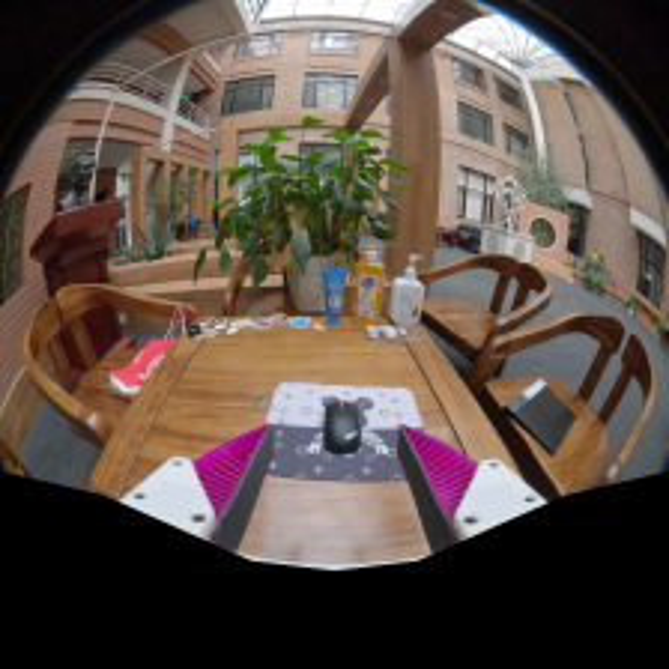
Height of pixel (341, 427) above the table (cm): 3.0
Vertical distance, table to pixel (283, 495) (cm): 0.0
